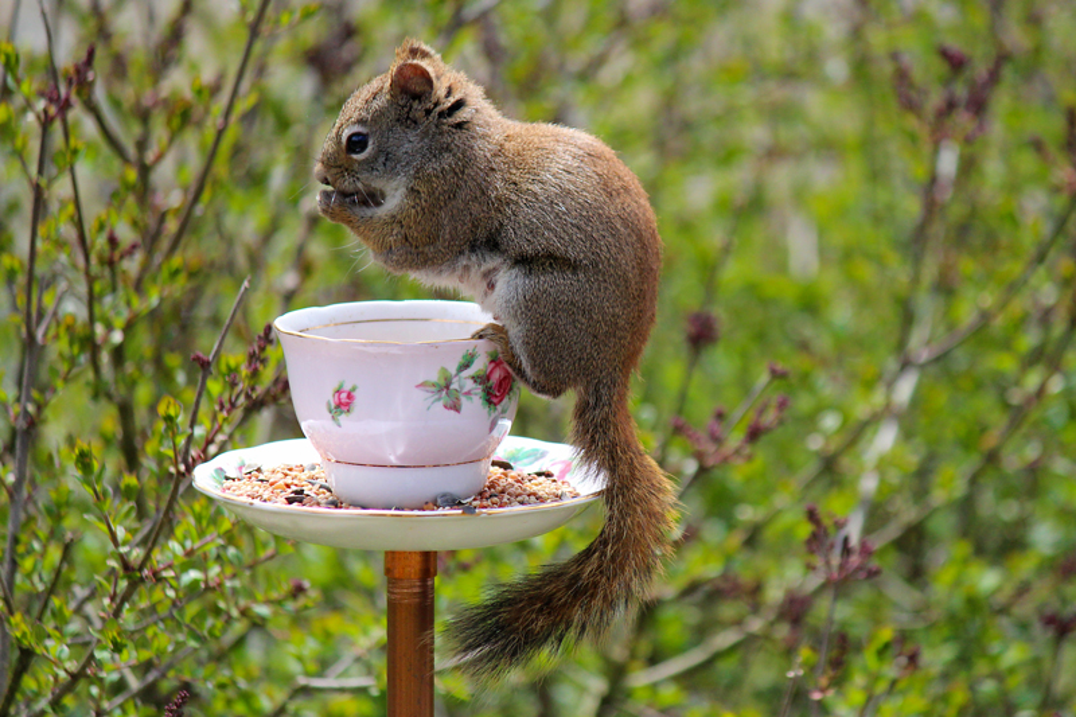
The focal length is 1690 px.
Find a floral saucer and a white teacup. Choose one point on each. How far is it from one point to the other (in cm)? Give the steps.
Floral saucer: at (404, 521), depth ≈ 57.1 cm
White teacup: at (397, 396), depth ≈ 59.9 cm
Difference in the image plane ≈ 4.2 cm
Depth difference = 59.9 − 57.1 = 2.8 cm
Total distance = √(difference in the image plane² + depth difference²) = √(4.2² + 2.8²) = 5.0 cm
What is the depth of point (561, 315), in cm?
65.0
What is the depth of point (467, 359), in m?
0.605
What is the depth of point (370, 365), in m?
0.595
